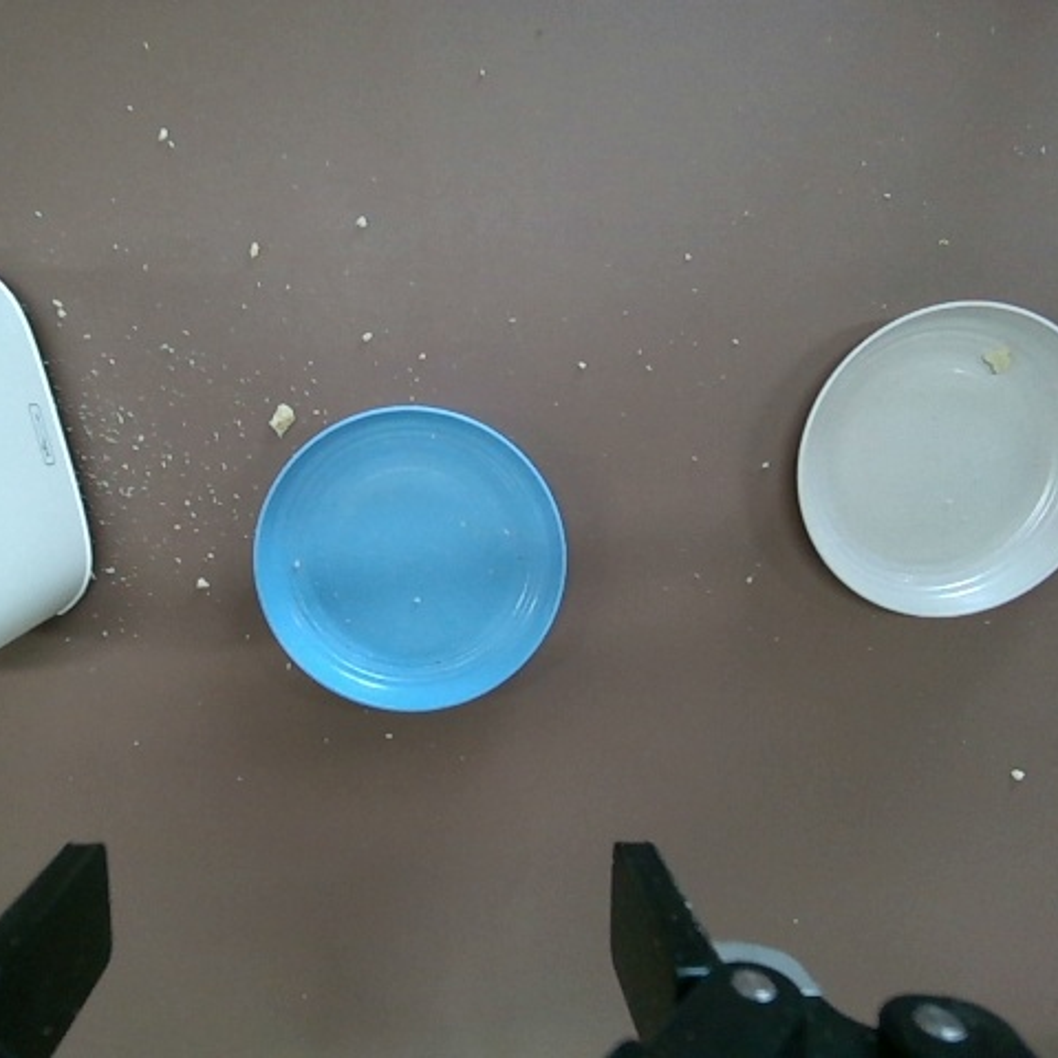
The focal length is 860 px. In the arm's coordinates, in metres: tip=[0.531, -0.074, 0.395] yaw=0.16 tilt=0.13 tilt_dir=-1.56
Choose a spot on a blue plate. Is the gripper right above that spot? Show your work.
Blue plate: at (406, 541)
Where the gripper would land: (413, 504)
Error right in the image ≈ -0.005 m
Error up in the image ≈ -0.025 m
Image right, in the arm's axes = (cos(yaw), sin(yaw)) = (cos(0.16), sin(0.16)) = (0.987, 0.159)
Image up, in the arm's axes = (-sin(yaw), cos(yaw)) = (-0.159, 0.987)
Move = error right × image right + error up × image up = -0.005 × (0.987, 0.159) + (-0.025) × (-0.159, 0.987) = (-0.001, -0.025) m
Goal = tip + move = (0.531, -0.074) + (-0.001, -0.025) = (0.530, -0.099) m
Length of the move = √((-0.001)² + (-0.025)²) = 0.025 m
Lined up (within 0.02 m)? 0.025 ≥ 0.02, so no
